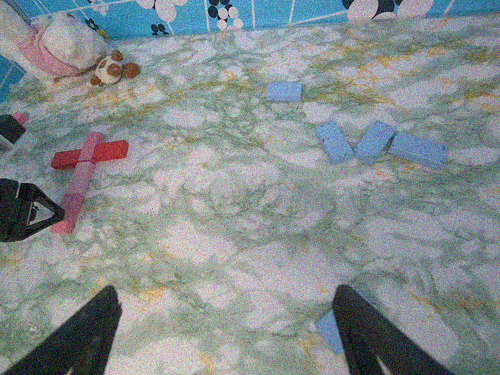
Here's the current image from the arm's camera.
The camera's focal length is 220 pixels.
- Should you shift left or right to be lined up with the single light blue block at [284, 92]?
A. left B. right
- B
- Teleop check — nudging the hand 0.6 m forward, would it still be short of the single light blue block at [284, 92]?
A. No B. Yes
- A
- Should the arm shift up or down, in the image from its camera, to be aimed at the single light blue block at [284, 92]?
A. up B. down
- A
